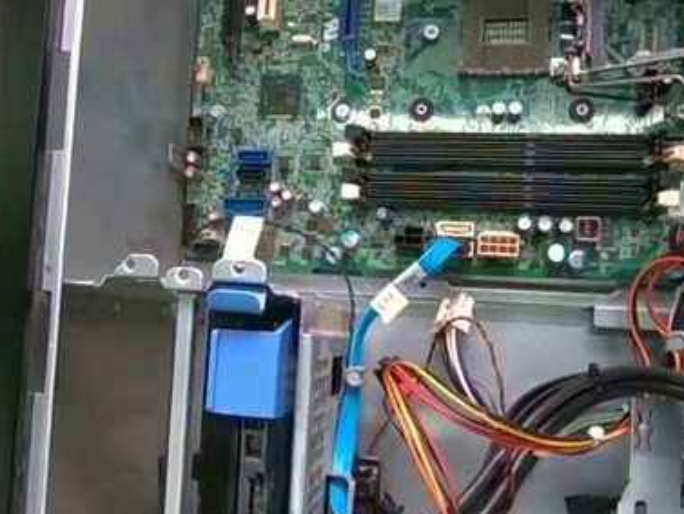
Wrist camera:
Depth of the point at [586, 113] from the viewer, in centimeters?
Estimated at 35 cm.
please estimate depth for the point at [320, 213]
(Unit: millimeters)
It's about 361 mm away.
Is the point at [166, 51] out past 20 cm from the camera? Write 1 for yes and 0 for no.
1
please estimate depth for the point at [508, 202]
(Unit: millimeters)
That's 344 mm.
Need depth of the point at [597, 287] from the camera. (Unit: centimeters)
Somewhere near 35 cm.
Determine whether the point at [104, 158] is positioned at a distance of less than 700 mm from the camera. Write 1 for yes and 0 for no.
1
